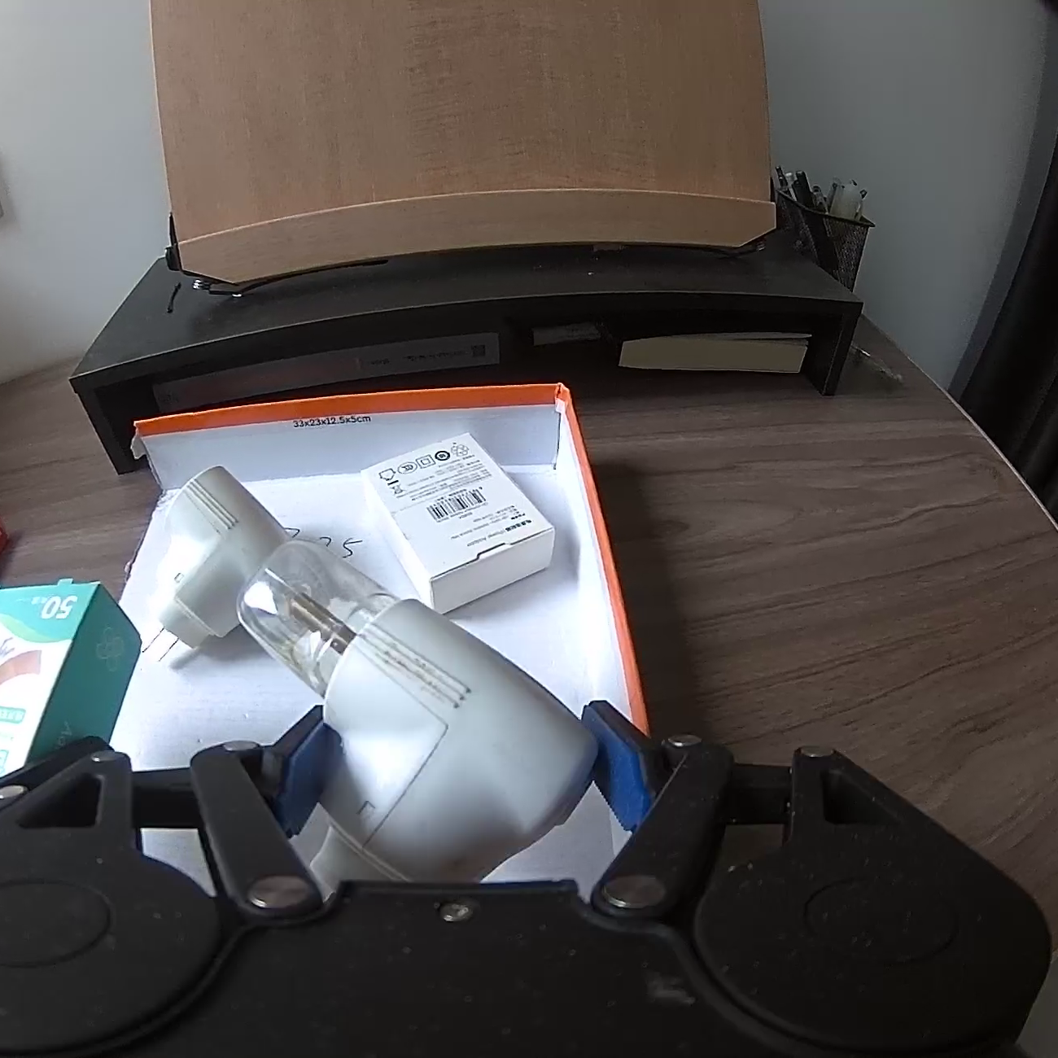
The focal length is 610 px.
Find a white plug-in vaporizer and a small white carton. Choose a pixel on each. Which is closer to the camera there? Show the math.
White plug-in vaporizer: at (454, 725), depth ≈ 10.8 cm
Small white carton: at (462, 522), depth ≈ 25.5 cm
Compare the depths: 10.8 < 25.5
Closer: white plug-in vaporizer
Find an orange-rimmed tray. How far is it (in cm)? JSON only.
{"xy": [605, 554], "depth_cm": 21.3}
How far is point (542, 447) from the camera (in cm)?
30.5
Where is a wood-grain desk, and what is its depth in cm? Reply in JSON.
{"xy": [820, 570], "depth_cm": 26.4}
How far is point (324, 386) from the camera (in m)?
0.388
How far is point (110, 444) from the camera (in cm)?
32.7
